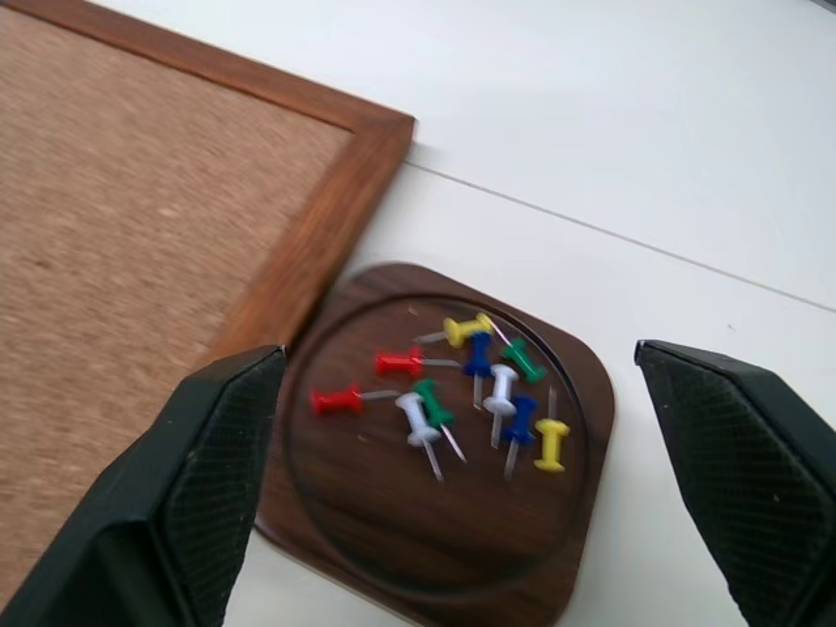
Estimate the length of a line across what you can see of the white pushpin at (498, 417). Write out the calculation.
True size ≈ 2.5 cm
Endpoints: (496, 447), (502, 365)
Size in the image = sqrt((502 - 496)^2 + (447 - 365)^2) = 82 px
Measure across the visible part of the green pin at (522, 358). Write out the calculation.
True size ≈ 1.4 cm
Endpoints: (508, 344), (541, 377)
Size in the image = sqrt((541 - 508)^2 + (377 - 344)^2) = 47 px
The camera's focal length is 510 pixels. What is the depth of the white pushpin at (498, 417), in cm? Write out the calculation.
Depth = focal length * true size / size in the image = 510 * 2.5 / 82 = 15.5 cm
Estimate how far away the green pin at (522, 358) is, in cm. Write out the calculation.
Depth = focal length * true size / size in the image = 510 * 1.4 / 47 = 15.2 cm
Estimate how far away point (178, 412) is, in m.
0.068
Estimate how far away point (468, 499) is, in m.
0.134
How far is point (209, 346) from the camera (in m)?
0.140
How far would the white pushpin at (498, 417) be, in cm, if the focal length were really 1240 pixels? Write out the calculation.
Depth = focal length * true size / size in the image = 1240 * 2.5 / 82 = 37.8 cm
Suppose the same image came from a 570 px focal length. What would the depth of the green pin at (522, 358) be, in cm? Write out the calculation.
Depth = focal length * true size / size in the image = 570 * 1.4 / 47 = 17.0 cm
